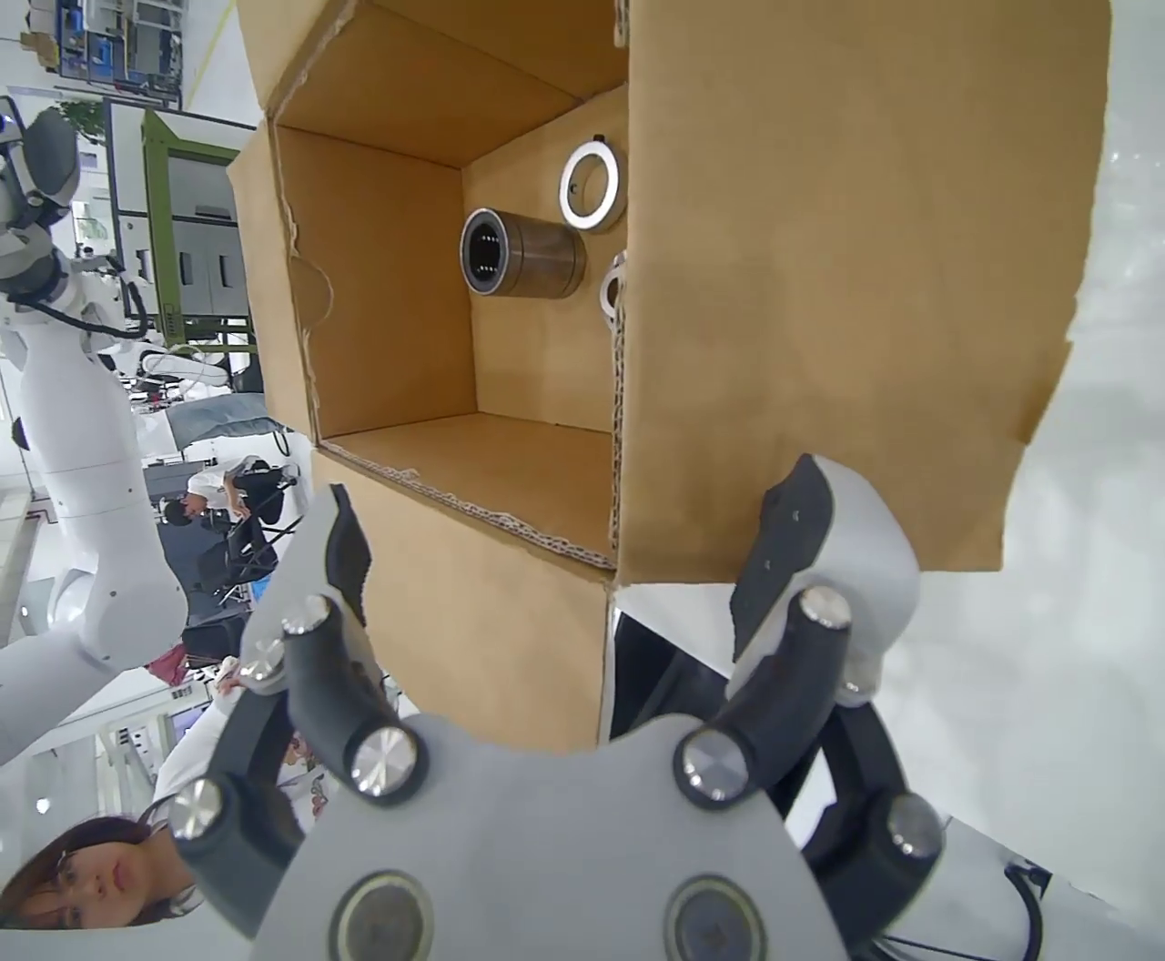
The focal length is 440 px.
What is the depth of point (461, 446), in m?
0.29
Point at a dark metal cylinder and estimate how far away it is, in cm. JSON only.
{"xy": [511, 255], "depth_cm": 25.2}
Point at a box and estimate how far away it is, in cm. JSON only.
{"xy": [856, 228], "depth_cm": 10.5}
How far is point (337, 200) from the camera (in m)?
0.31
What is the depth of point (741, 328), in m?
0.11
